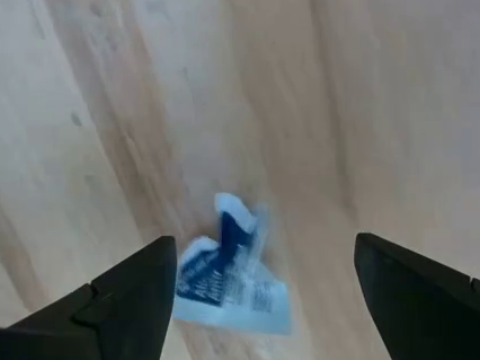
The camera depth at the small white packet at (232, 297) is 5 inches.
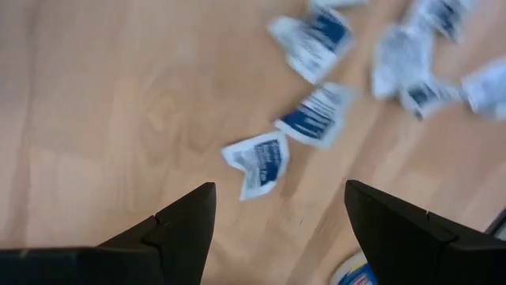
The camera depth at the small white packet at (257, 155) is 8 inches.
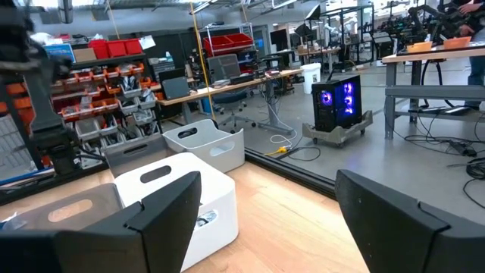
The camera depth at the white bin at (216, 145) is 20 inches.
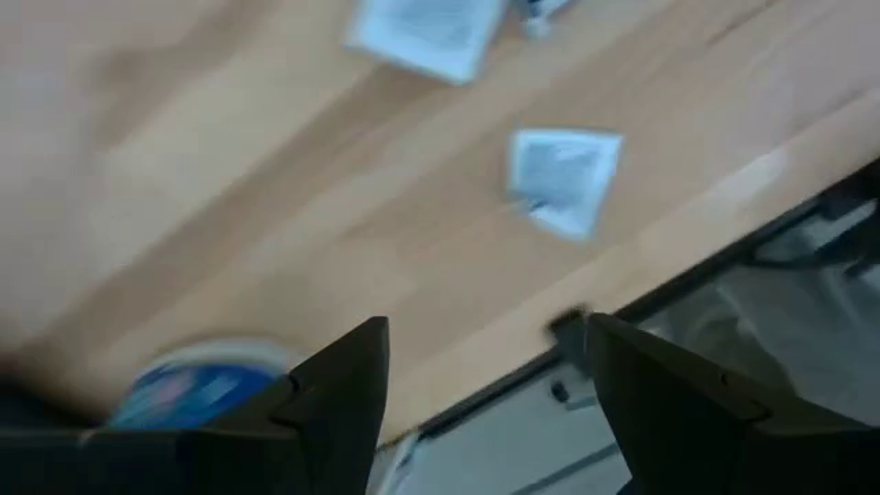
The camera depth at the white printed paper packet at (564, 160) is 8 inches.
